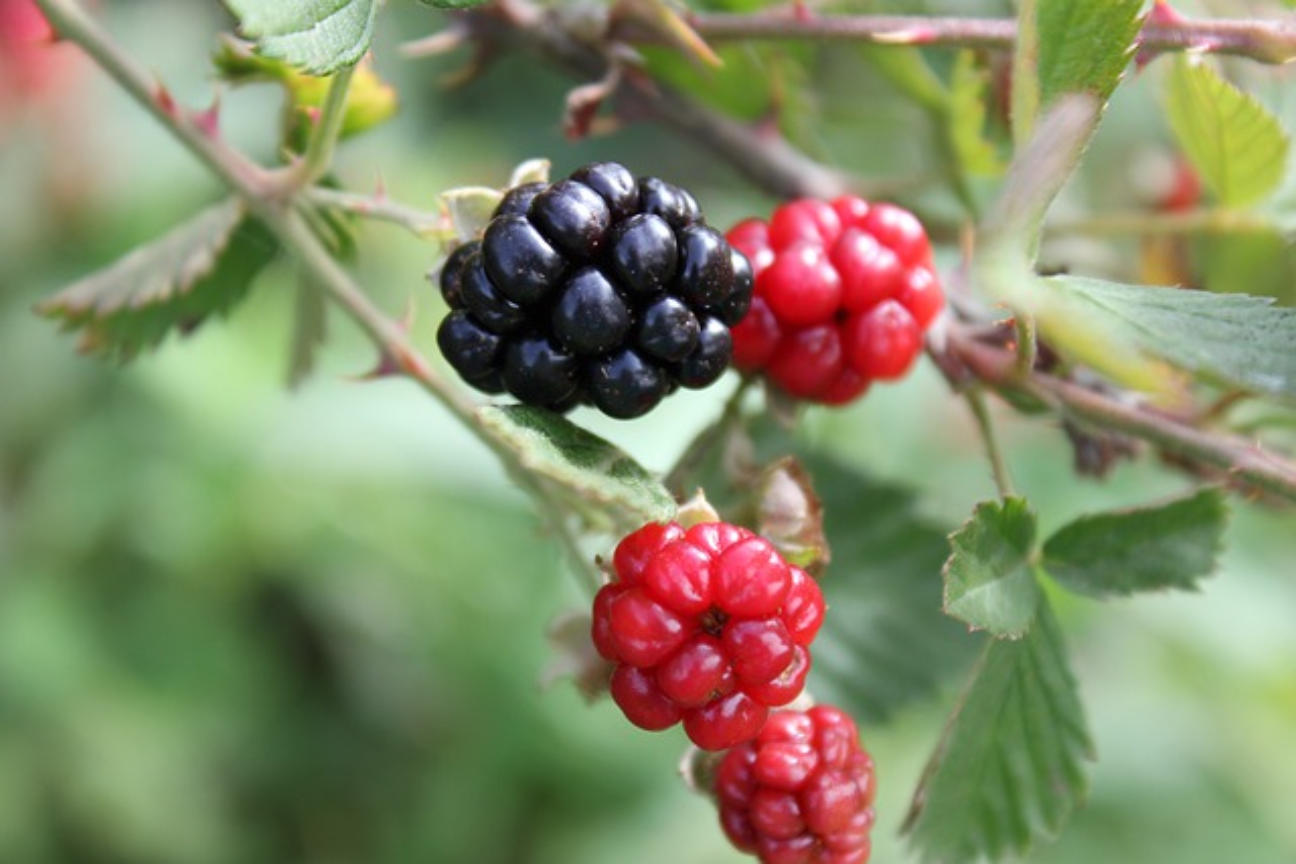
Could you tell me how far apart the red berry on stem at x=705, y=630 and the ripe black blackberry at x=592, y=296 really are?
2.4 centimetres

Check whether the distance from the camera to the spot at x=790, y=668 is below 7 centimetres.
no

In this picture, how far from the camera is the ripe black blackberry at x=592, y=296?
14.8 centimetres

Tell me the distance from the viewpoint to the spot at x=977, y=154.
19.5 centimetres

